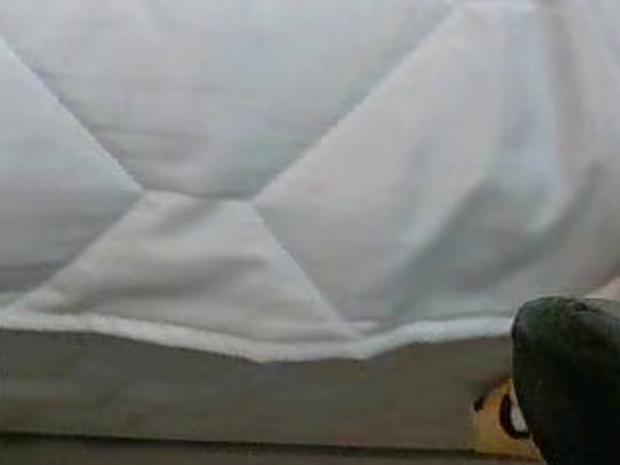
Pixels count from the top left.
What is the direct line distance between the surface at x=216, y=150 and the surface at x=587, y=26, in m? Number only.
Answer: 0.119
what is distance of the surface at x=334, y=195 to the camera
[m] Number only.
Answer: 0.266
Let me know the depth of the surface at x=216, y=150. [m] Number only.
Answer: 0.262
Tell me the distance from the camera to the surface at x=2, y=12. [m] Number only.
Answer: 0.257
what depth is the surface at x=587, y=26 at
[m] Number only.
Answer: 0.256
